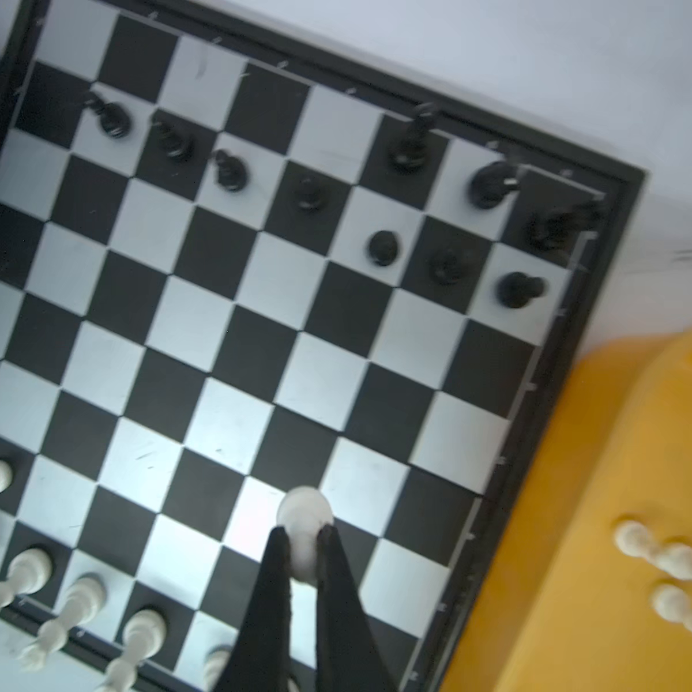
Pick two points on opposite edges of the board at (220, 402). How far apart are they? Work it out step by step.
True size ≈ 27.4 cm
Opposite edges: (147, 605), (345, 58)
Size in the image = √((345 - 147)² + (605 - 58)²) = 582 px
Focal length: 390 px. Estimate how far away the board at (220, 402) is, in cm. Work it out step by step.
Depth = focal length × true size / size in the image = 390 × 27.4 / 582 = 18.4 cm
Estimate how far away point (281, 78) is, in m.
0.189
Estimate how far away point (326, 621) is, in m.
0.064
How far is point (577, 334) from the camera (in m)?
0.179
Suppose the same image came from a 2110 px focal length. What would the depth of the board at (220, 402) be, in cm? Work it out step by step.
Depth = focal length × true size / size in the image = 2110 × 27.4 / 582 = 99.3 cm
